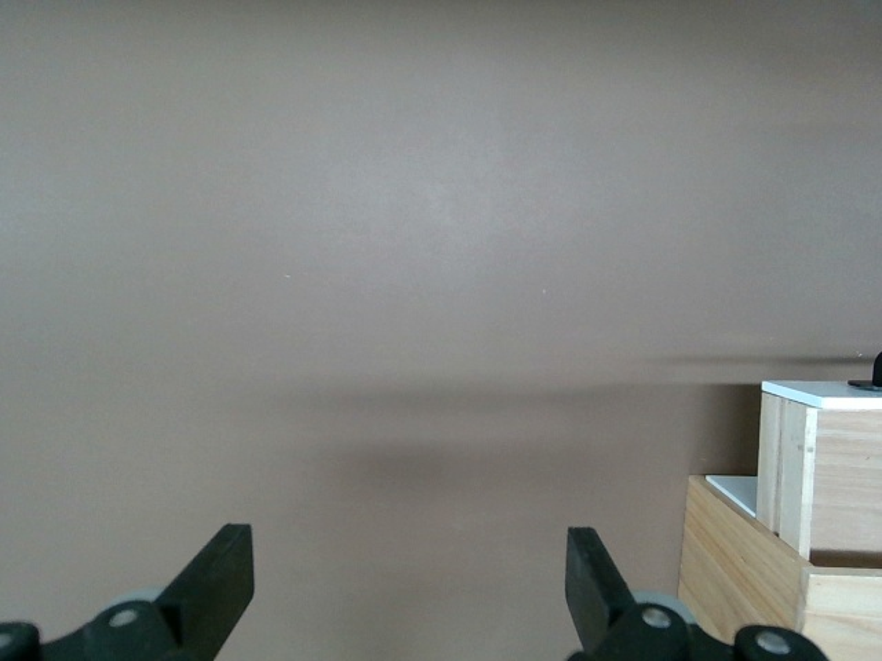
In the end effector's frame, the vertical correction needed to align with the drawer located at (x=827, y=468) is 7.3 cm down.
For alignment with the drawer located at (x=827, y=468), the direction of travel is right.
